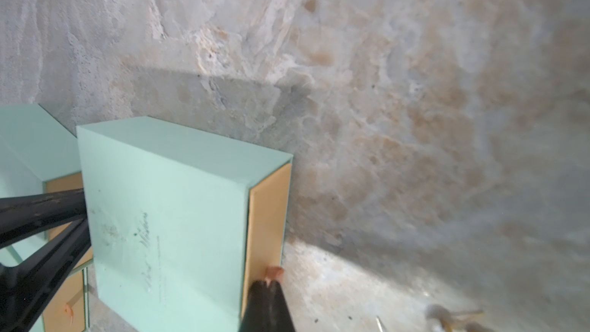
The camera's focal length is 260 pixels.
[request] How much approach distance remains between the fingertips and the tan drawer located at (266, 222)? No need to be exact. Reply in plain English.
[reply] The forward distance from the fingertips along the gripper's pointing direction to the tan drawer located at (266, 222) is 1 cm.
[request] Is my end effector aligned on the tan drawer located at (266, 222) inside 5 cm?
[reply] yes
